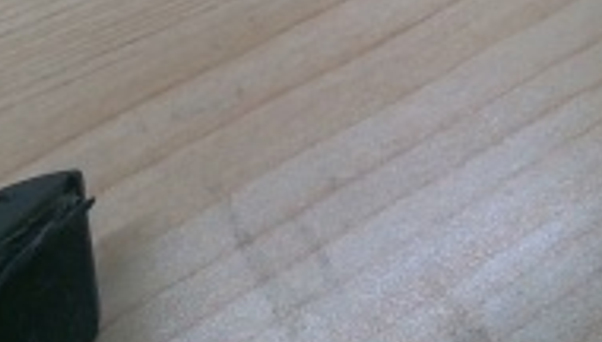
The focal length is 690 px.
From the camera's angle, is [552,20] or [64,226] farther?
[552,20]

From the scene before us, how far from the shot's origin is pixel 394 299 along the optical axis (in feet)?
0.331

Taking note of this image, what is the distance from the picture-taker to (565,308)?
0.099 meters

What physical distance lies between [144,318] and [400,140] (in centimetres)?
4.8

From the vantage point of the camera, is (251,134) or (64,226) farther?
(251,134)

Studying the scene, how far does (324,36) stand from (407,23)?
0.049 ft

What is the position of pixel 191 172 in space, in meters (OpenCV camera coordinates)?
(-0.017, 0.000, 0.112)

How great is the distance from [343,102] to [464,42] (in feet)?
0.080

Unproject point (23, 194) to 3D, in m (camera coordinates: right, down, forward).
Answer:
(-0.032, 0.003, 0.081)

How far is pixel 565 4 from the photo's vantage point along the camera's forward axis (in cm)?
12.2

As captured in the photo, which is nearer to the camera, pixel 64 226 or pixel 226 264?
pixel 64 226

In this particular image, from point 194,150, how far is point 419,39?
4.4cm

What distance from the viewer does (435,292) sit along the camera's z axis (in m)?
0.101

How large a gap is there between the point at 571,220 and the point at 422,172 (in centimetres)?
2.4

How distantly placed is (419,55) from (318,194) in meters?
0.032

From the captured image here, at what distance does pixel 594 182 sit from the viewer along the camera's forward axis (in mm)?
107

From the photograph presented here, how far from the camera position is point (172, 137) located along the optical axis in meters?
0.115

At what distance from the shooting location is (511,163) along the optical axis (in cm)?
10.9

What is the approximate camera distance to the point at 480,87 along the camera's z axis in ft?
0.380

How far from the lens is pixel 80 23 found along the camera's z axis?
0.414 ft

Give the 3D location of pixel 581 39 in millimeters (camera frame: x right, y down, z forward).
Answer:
(50, -23, 119)
